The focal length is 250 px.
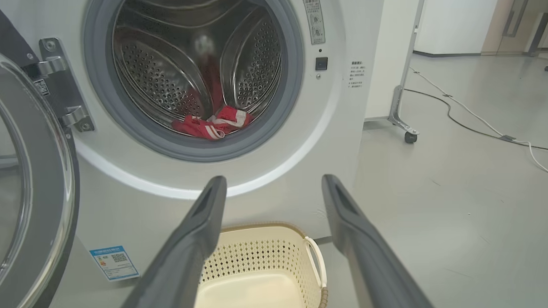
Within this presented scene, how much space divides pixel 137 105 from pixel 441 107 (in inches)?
64.67

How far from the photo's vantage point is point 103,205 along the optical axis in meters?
0.442

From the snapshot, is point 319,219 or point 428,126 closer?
point 319,219

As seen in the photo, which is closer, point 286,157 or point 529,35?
point 286,157

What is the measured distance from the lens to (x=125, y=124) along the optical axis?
39.7 cm

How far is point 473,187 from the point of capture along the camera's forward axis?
34.64 inches

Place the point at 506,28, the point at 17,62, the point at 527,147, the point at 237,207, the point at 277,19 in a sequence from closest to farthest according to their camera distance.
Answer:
the point at 17,62, the point at 277,19, the point at 237,207, the point at 527,147, the point at 506,28

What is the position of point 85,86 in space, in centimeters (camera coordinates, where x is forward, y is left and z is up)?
(35.9, 28.7, 10.3)

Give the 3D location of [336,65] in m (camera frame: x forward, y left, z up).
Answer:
(0.425, -0.108, 0.154)

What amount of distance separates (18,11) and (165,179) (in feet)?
1.035

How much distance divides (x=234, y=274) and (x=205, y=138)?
319 millimetres

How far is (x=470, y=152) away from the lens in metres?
1.061

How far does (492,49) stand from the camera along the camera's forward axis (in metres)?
2.693

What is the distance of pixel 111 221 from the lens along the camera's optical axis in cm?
45.9

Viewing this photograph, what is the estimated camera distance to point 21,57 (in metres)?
0.260

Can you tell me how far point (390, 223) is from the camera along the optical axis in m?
0.745

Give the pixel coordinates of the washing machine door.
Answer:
[56, 189]

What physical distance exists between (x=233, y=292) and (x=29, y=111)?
0.472 metres
